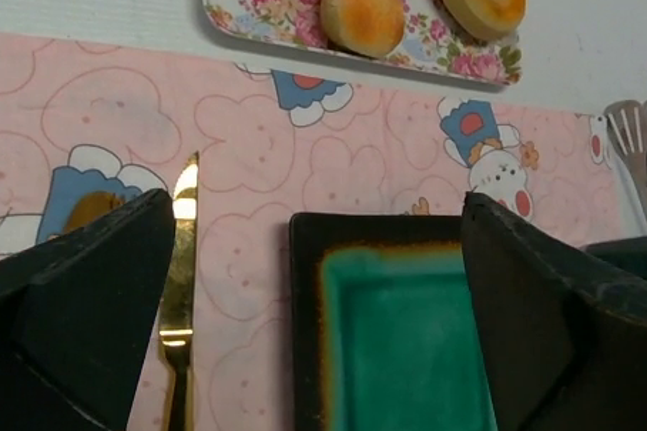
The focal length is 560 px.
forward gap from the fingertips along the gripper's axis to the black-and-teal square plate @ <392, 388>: 1.0in
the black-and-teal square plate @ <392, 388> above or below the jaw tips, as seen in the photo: below
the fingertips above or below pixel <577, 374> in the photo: above
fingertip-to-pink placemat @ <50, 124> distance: 8.6in
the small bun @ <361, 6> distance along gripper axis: 9.4in
